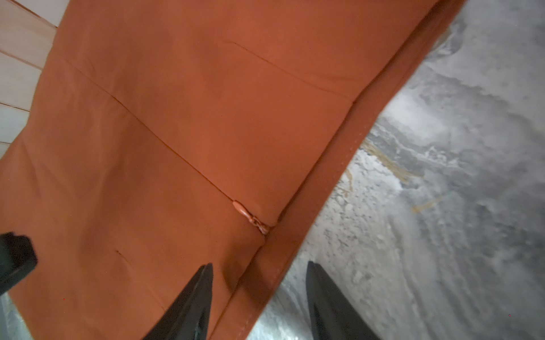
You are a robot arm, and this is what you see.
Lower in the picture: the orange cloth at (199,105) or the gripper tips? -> the gripper tips
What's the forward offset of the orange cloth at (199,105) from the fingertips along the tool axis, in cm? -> about 7.3cm
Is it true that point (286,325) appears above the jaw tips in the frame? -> no
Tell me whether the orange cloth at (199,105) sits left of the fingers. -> yes
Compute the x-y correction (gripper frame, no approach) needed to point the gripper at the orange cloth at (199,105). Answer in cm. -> left: 4.6cm, then up: 6.5cm
